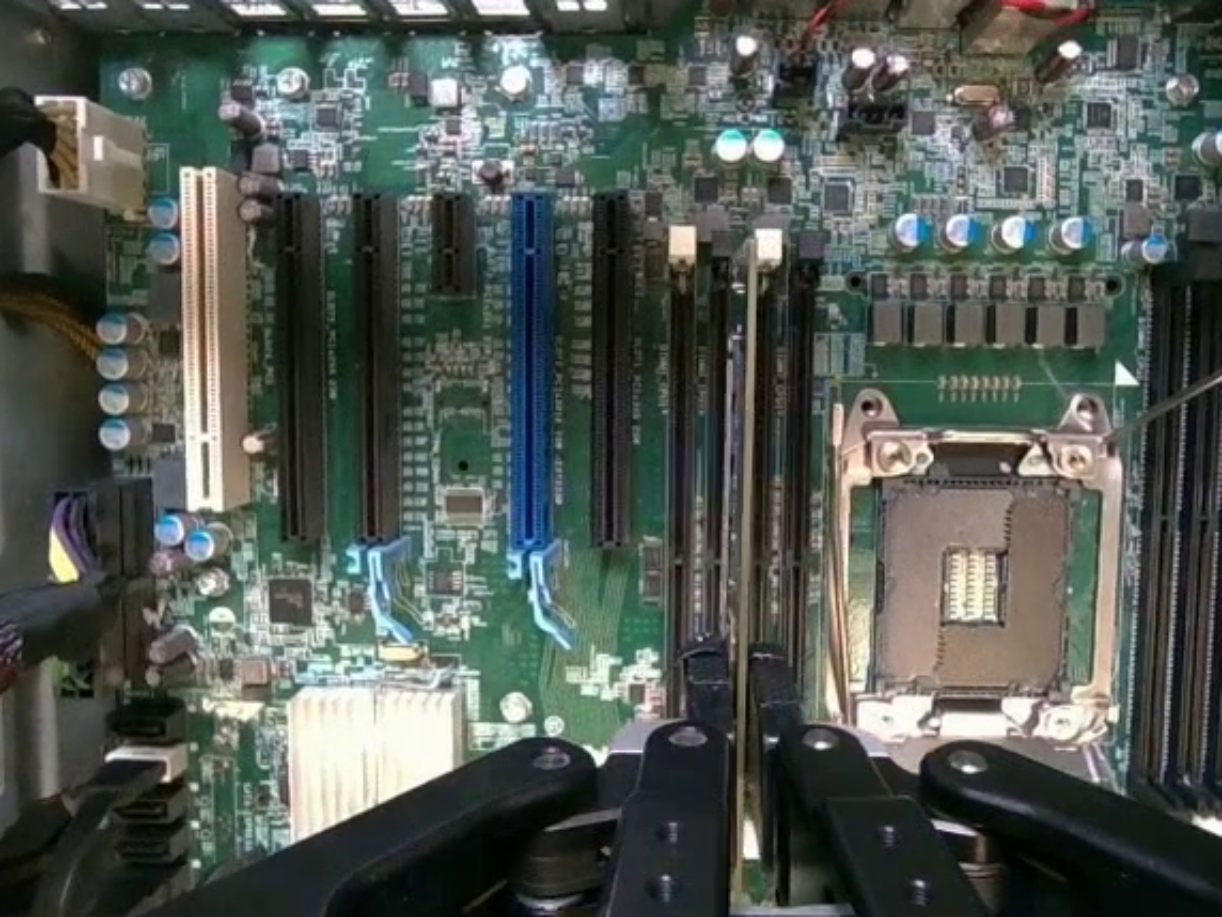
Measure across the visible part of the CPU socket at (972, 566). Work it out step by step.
Real size ≈ 7.7 cm
Edges: (827, 564), (1118, 570)
Size in the image = √((1118 − 827)² + (570 − 564)²) = 291 px
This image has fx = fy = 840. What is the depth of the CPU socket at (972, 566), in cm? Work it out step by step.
Distance = focal length × real size ÷ size in the image = 840 × 7.7 ÷ 291 = 22.2 cm
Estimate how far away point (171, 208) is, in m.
0.211
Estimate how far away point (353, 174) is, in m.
0.218
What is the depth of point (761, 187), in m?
0.215
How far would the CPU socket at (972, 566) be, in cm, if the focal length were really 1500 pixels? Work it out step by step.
Distance = focal length × real size ÷ size in the image = 1500 × 7.7 ÷ 291 = 39.7 cm
